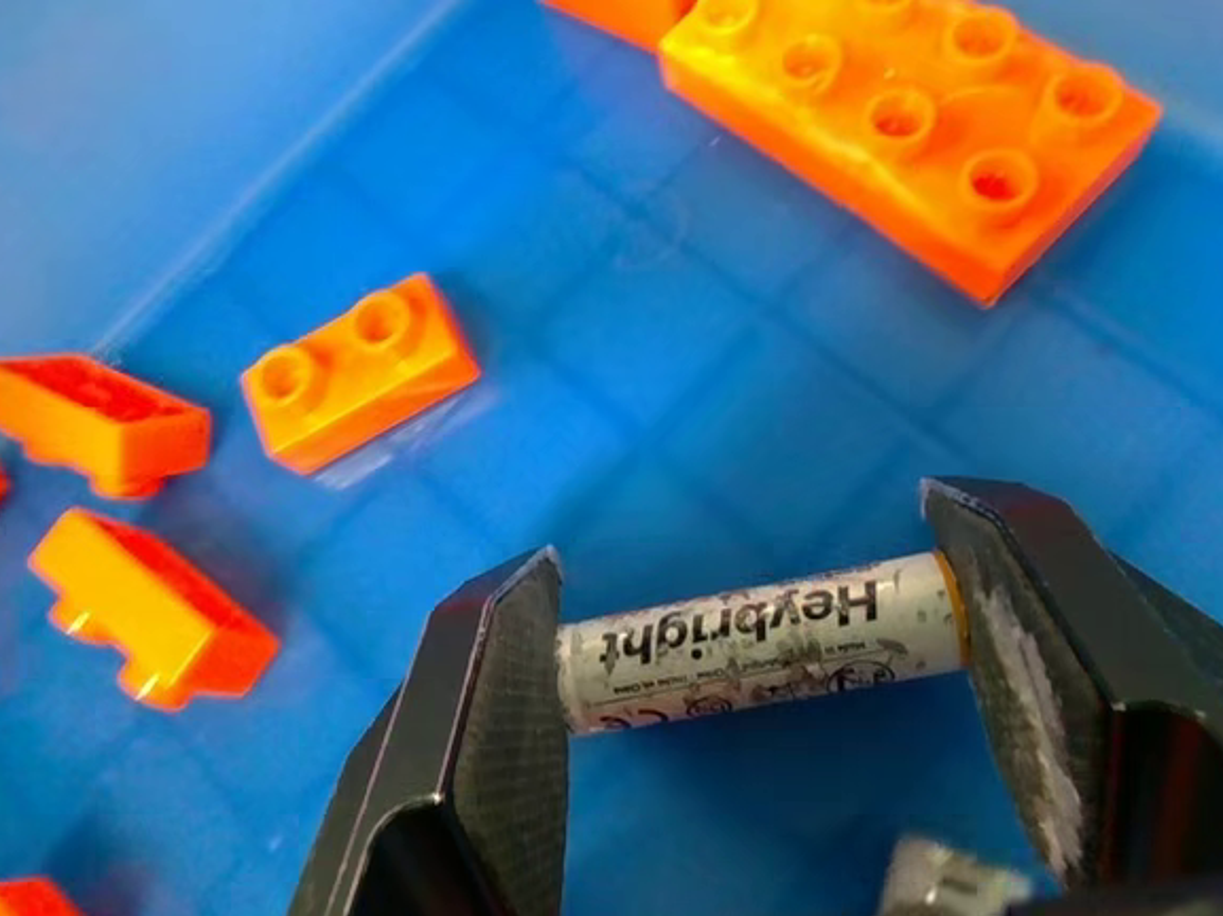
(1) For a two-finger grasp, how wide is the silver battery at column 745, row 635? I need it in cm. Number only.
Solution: 1.3
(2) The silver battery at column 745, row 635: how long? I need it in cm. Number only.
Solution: 4.6
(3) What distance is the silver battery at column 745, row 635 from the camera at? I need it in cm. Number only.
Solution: 9.6
